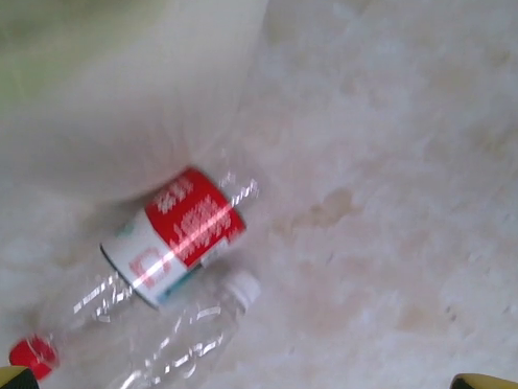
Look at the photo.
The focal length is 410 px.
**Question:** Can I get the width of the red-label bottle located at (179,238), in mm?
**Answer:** ~58 mm.

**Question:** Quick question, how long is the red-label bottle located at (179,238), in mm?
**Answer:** ~90 mm.

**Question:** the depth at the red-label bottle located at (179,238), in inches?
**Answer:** ~11.1 in.

